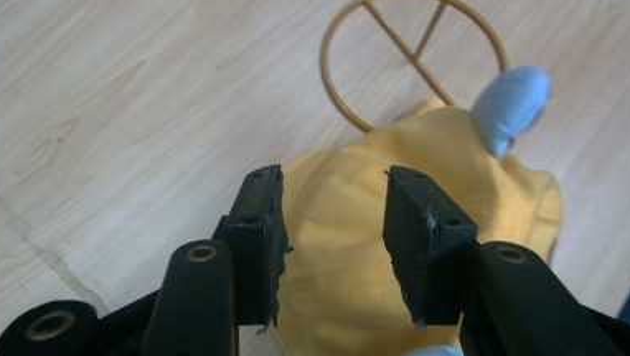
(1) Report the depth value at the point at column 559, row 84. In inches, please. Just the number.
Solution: 12.5
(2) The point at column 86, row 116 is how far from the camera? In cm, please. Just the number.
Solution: 28.3
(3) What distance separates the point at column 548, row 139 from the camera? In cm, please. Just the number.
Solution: 30.1
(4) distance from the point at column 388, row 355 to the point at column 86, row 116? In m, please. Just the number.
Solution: 0.282
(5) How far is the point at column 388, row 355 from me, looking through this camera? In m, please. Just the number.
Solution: 0.161
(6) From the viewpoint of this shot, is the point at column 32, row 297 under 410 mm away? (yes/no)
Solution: yes
